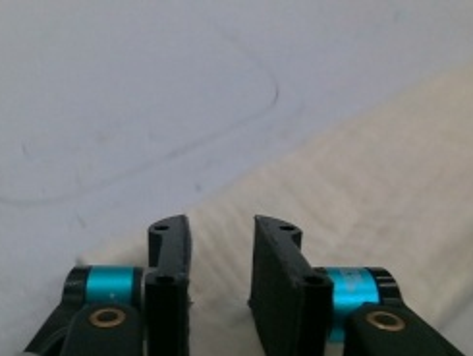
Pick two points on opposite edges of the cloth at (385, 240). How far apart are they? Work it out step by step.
Physical size ≈ 8.0 cm
Edge pixels: (295, 153), (455, 307)
Size in pixels = sqrt((455 - 295)^2 + (307 - 153)^2) = 222 px
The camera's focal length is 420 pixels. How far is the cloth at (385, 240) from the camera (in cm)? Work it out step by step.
Distance from the camera = focal length * physical size / size in pixels = 420 * 8.0 / 222 = 15.1 cm
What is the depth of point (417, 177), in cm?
17.2
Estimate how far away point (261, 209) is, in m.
0.149
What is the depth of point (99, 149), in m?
0.160
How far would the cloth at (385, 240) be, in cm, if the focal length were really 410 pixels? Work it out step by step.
Distance from the camera = focal length * physical size / size in pixels = 410 * 8.0 / 222 = 14.8 cm
